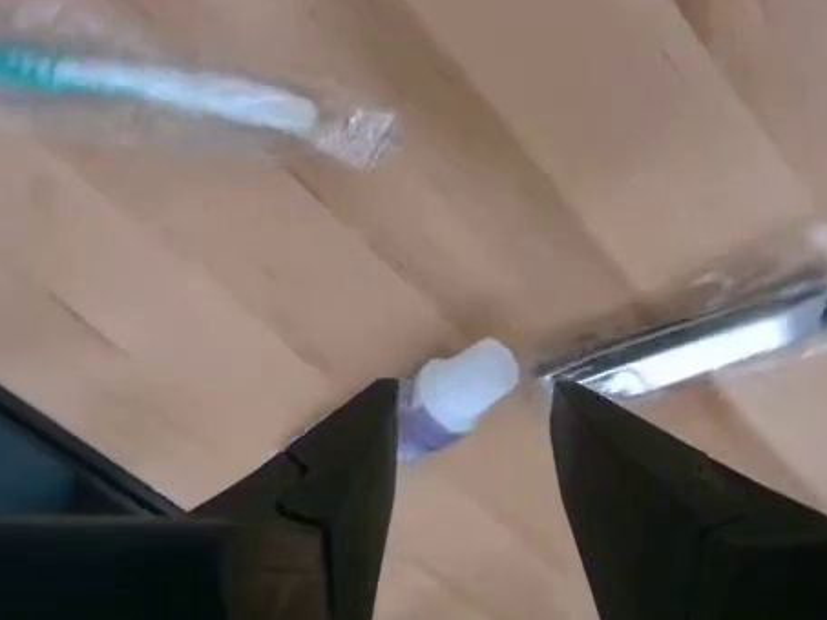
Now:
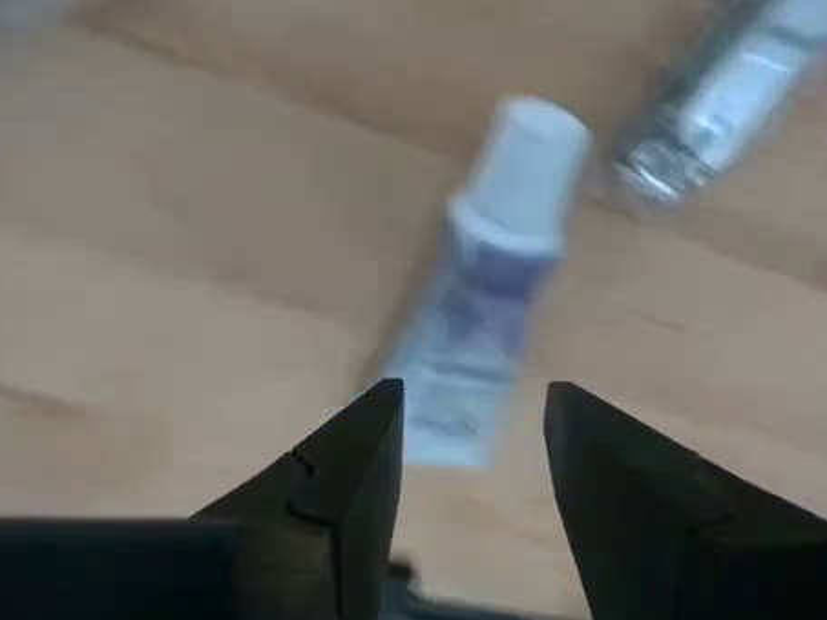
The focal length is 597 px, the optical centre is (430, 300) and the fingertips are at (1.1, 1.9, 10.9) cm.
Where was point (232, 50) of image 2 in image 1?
[357, 213]
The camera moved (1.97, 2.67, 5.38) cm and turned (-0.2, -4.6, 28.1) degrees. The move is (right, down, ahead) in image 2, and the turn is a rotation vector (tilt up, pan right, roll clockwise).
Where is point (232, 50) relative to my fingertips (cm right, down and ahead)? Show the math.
In image 1: (357, 213)
Lens distortion: small
With the camera's turn undone = (357, 213) rotated by (0.2, 4.6, -28.1) degrees = (371, 245)
Parallax in y = 245 - 50 = 195 px
Pixels from centre = 245 - 300 = -55 px
Depth = (focal length * move down - pixels from centre * move ahead) / parallax = (597 * 2.67 - (-55) * 5.38) / 195 = (1593.99 - (-295.9)) / 195 = 1889.89 / 195 = 9.7 cm
Right of the camera = (x - centre x) * depth / focal length = (232 - 430) * 9.7 / 597 = -3.2 cm
Down from the camera = (y - centre y) * depth / focal length = (50 - 300) * 9.7 / 597 = -4.1 cm
Offset = (right, down, depth) - fingertips = (-3.2, -4.1, 9.7) - (1.1, 1.9, 10.9) = (-4.3, -6.0, -1.2) cm
Would the fingertips close on that exact spot? no
